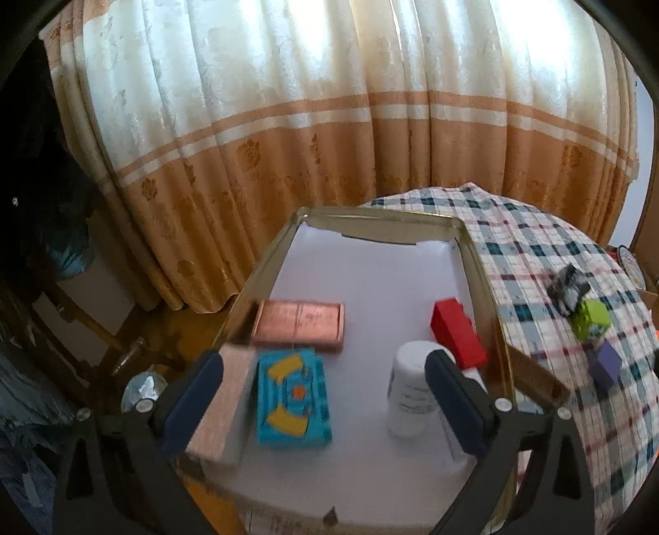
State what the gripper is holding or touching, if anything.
Nothing, it seems
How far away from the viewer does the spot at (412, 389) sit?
around 0.109 meters
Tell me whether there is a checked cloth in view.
Yes, a checked cloth is visible on the right.
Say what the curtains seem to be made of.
The curtains seem to be made of shiny woven fabric.
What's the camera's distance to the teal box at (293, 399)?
around 0.138 meters
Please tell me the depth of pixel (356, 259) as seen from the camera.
around 0.274 meters
